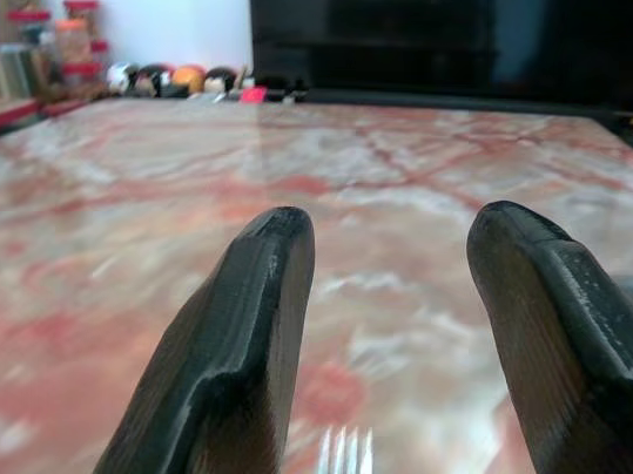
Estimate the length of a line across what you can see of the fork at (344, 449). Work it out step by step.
Actual size ≈ 2.5 cm
Edges: (318, 449), (372, 449)
Size in pixels = 372 - 318 = 54 px
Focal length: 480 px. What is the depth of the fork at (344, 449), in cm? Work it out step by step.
Depth = focal length * actual size / size in pixels = 480 * 2.5 / 54 = 22.2 cm
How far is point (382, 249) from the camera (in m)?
0.394
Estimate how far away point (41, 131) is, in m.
0.722
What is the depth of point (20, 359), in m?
0.275
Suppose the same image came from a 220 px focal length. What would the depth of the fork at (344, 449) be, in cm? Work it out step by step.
Depth = focal length * actual size / size in pixels = 220 * 2.5 / 54 = 10.2 cm
